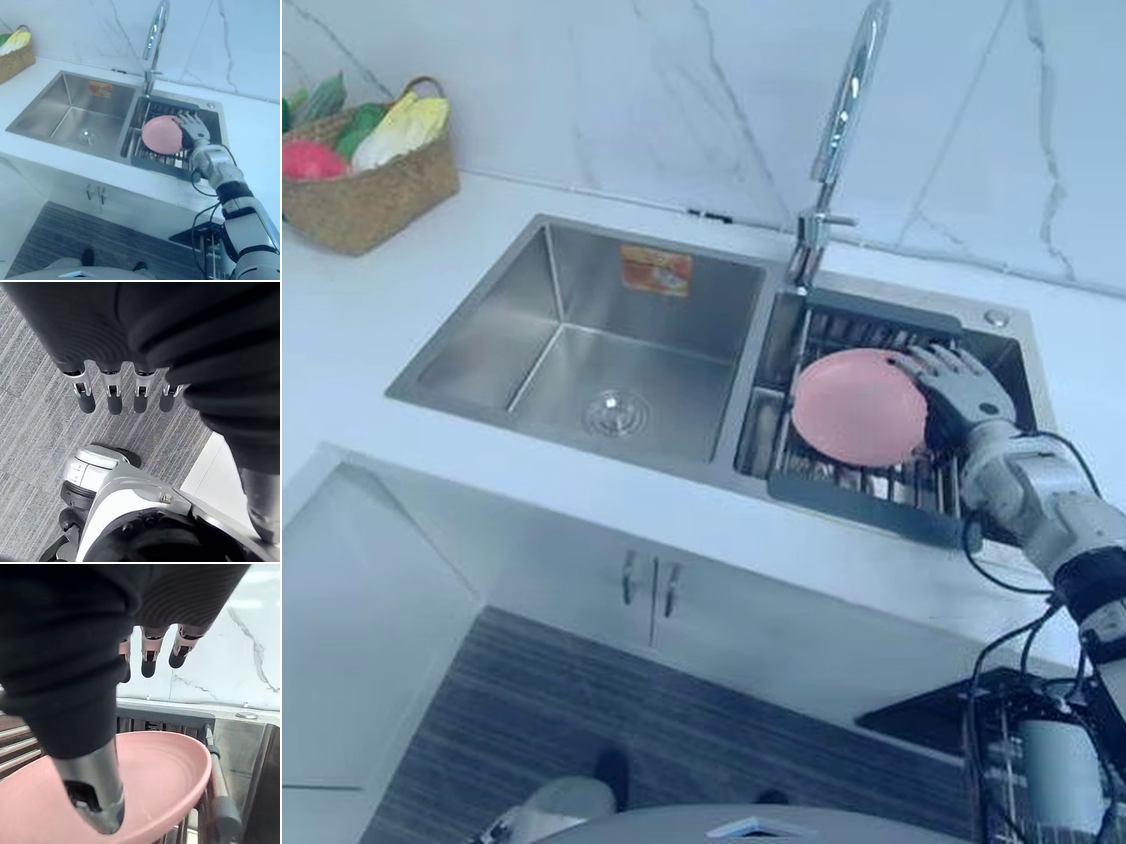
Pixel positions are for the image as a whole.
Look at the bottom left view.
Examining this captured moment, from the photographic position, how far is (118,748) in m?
0.226

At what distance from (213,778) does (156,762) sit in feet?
0.286

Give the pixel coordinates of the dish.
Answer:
(172, 768)

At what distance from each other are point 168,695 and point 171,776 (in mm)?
266

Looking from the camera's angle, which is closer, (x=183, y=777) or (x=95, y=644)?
(x=95, y=644)

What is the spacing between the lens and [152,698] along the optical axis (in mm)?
431

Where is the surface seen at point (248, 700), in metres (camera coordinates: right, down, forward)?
(0.213, -0.007, 0.377)

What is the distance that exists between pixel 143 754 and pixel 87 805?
0.149 metres

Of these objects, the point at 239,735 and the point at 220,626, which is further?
the point at 220,626

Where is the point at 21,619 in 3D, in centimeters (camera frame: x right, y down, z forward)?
(-2.6, -1.9, 3.7)

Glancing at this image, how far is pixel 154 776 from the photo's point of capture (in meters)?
0.178

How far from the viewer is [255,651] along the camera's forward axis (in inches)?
14.61

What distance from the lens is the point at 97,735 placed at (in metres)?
0.057

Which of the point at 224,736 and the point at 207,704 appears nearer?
the point at 224,736

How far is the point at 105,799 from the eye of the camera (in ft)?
0.227

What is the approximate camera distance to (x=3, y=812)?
124 millimetres

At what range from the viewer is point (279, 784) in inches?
8.18

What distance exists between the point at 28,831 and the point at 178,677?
0.371 meters
